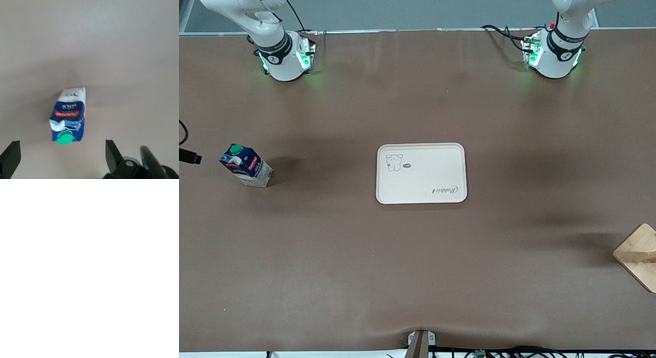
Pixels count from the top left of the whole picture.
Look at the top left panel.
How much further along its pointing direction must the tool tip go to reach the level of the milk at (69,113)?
15.8 cm

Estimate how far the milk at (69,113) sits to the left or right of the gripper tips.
0.7 cm to the right

